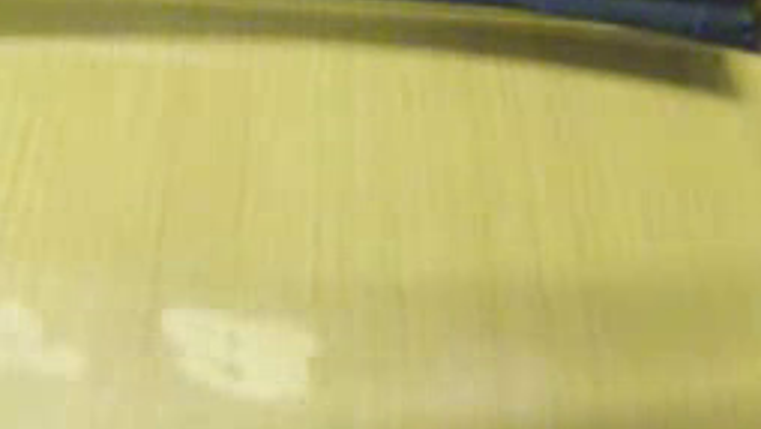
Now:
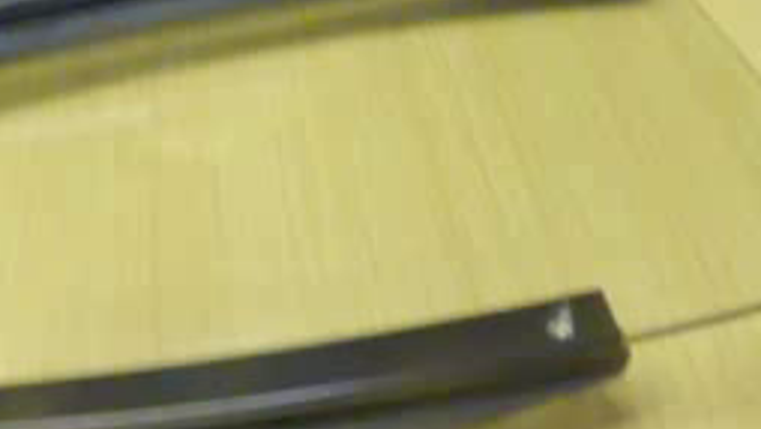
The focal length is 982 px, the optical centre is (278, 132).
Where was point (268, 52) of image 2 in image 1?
[323, 42]
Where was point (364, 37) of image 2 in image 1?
[432, 51]
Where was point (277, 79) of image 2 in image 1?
[327, 78]
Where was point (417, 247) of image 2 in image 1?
[443, 321]
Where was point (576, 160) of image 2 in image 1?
[628, 256]
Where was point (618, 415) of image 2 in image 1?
out of view
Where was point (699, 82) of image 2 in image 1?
out of view
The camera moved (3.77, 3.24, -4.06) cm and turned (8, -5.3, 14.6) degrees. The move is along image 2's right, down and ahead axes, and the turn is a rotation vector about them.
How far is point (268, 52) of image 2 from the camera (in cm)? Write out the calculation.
Match in image 1: (323, 42)
Lens distortion: too large to triangulate
Estimated depth ≈ 31.1 cm
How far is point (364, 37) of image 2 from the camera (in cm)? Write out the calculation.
Match in image 1: (432, 51)
Lens distortion: too large to triangulate
Estimated depth ≈ 31.0 cm
